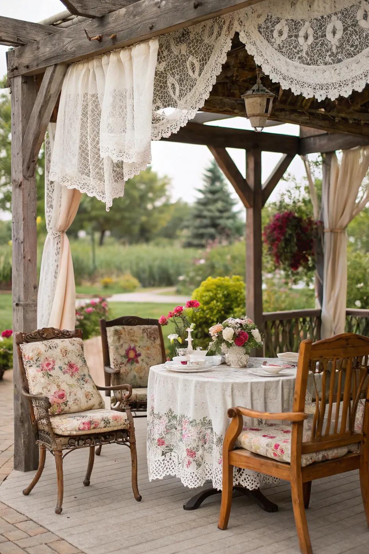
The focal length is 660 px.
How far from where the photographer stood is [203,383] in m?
3.72

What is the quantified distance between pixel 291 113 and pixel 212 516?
12.2ft

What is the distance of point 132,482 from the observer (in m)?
3.94

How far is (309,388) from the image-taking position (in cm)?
416

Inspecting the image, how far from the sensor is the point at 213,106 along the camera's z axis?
5573mm

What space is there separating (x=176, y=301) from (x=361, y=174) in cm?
1071

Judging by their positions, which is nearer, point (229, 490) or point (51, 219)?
point (229, 490)

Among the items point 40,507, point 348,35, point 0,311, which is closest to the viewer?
point 348,35

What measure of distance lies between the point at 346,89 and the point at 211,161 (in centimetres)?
1762

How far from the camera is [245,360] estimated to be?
164 inches

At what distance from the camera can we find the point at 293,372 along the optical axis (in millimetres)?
3936

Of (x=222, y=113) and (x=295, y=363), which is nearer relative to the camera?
(x=295, y=363)

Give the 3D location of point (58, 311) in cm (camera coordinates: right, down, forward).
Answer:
(-94, 26, 494)

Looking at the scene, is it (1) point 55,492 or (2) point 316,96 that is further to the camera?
(1) point 55,492

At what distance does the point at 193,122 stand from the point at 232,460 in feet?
13.5

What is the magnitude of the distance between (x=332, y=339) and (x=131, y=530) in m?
1.46

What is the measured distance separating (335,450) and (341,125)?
3936 millimetres

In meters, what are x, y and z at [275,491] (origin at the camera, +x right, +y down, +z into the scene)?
(0.57, 1.34, 4.12)

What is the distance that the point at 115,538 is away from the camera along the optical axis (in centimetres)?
336

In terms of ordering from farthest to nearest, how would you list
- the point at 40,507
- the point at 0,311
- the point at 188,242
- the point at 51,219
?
the point at 188,242 → the point at 0,311 → the point at 51,219 → the point at 40,507

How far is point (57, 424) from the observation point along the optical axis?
3869 millimetres

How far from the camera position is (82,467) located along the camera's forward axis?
467cm

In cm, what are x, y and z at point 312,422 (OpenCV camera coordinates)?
(65, 74, 336)
